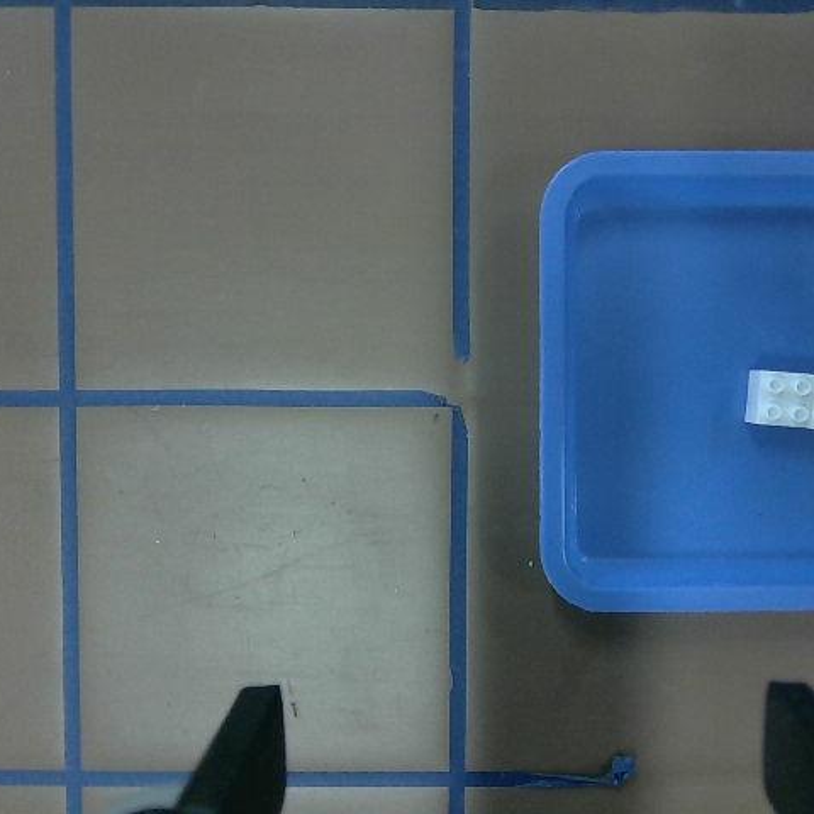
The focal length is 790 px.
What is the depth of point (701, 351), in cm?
48.3
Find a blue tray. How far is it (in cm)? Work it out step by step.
Position in the image: (697, 270)
Edges: (773, 153), (773, 609)
Apparent size = 609 - 153 = 456 px
Real size ≈ 26.3 cm
Depth = focal length × real size / apparent size = 790 × 26.3 / 456 = 45.6 cm
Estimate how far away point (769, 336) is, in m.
0.483
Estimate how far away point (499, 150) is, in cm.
47.7
